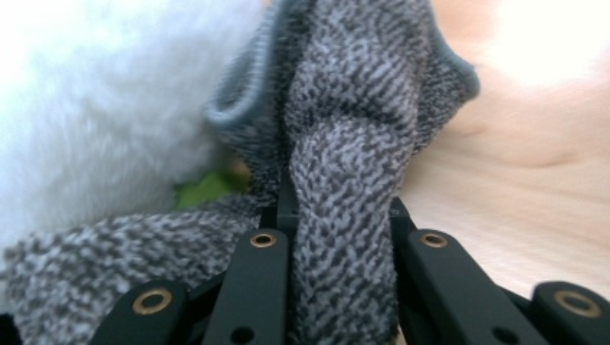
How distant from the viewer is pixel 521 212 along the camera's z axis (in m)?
0.12

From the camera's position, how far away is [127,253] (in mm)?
79

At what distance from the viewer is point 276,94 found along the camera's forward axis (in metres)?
0.09

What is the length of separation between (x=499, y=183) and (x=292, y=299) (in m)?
0.10

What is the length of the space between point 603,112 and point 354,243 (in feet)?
0.44

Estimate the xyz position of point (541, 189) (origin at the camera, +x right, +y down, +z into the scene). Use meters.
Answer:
(0.092, 0.007, 0.120)

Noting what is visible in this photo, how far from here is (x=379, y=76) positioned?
0.243 feet

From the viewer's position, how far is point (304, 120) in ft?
0.27

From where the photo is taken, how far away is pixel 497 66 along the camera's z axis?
0.484 ft

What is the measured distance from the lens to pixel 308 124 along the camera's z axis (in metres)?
0.08

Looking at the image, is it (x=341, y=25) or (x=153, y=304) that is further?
(x=341, y=25)

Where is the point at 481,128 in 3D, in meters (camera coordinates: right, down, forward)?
(0.077, -0.019, 0.136)

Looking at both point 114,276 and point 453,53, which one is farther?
point 453,53

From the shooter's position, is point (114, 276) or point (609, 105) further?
point (609, 105)

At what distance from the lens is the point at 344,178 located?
71 millimetres

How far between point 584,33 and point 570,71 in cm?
2.4

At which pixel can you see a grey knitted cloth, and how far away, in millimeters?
(346, 178), 71 millimeters

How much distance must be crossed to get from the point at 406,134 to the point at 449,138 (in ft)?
0.23
